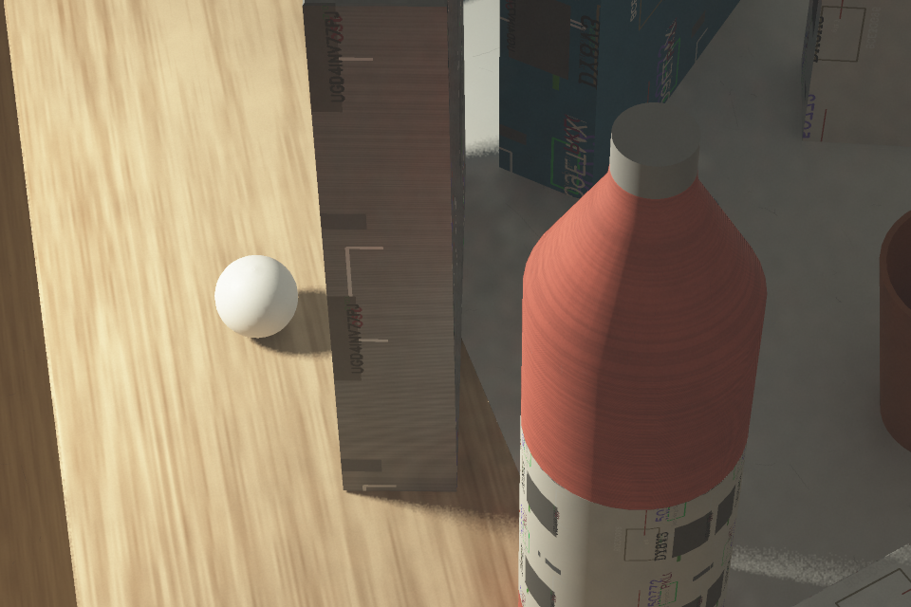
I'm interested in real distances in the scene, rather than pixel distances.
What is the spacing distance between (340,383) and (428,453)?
6.2 cm

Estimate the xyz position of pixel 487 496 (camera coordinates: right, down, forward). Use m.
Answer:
(0.015, 0.088, 1.075)

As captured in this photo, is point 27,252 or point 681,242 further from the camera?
point 27,252

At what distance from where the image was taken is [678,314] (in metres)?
0.812

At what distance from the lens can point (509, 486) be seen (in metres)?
1.078

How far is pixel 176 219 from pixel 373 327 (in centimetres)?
23.4

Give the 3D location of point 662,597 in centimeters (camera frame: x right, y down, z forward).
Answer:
(8.2, 11.6, 92.8)

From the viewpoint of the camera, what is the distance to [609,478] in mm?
867

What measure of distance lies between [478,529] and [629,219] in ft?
0.976

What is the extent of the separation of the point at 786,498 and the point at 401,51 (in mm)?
324

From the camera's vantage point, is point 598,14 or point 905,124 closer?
point 598,14

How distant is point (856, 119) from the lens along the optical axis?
1.200 m

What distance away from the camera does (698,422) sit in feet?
2.773

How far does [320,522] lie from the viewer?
1.067 meters

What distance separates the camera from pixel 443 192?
0.921 m

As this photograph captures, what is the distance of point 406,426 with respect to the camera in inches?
40.87

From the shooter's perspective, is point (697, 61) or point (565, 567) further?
point (697, 61)
